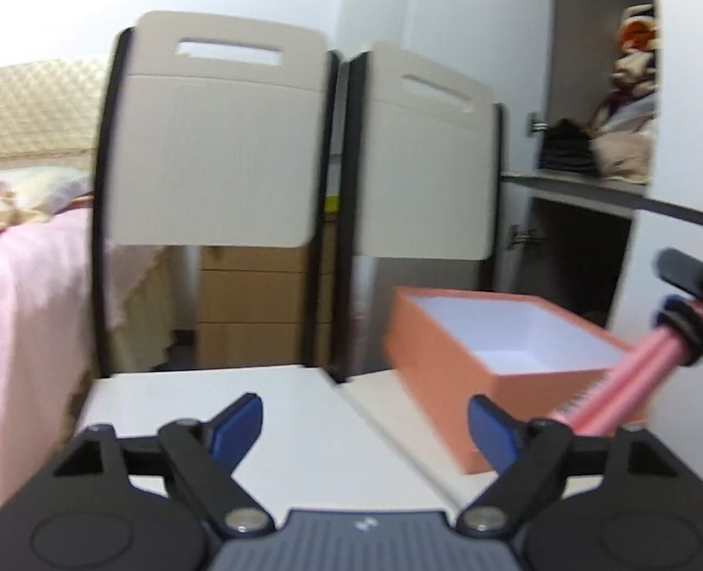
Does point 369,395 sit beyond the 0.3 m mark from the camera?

Yes.

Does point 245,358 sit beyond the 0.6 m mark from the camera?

Yes.

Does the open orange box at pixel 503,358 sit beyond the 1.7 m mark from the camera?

No.

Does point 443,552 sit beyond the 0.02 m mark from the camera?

Yes.

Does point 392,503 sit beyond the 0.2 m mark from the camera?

Yes.

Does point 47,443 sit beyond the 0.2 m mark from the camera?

Yes.

